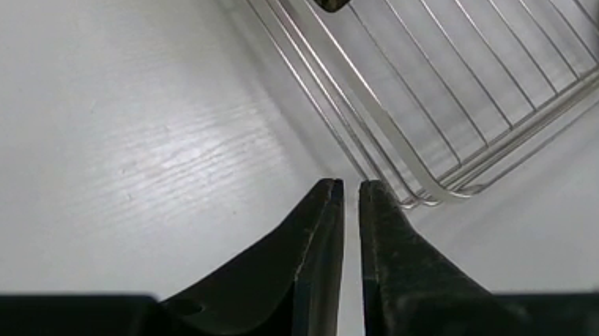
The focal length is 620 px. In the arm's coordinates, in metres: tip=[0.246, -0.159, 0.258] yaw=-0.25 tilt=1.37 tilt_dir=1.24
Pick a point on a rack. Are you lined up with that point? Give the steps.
Rack: pixel (495, 51)
Spot straight below the gripper: (211, 332)
Error right in the image ≈ 0.211 m
Error up in the image ≈ 0.238 m
Image right, in the arm's axes = (cos(yaw), sin(yaw)) = (cos(-0.25), sin(-0.25)) = (0.969, -0.247)
Image up, in the arm's axes = (-sin(yaw), cos(yaw)) = (0.247, 0.969)
Move = error right × image right + error up × image up = 0.211 × (0.969, -0.247) + 0.238 × (0.247, 0.969) = (0.263, 0.179) m
New position = tip + move = (0.246, -0.159) + (0.263, 0.179) = (0.509, 0.020) m
Distance to move = √(0.263² + 0.179²) = 0.318 m
Lined up (within 0.02 m)? 0.318 ≥ 0.02, so no
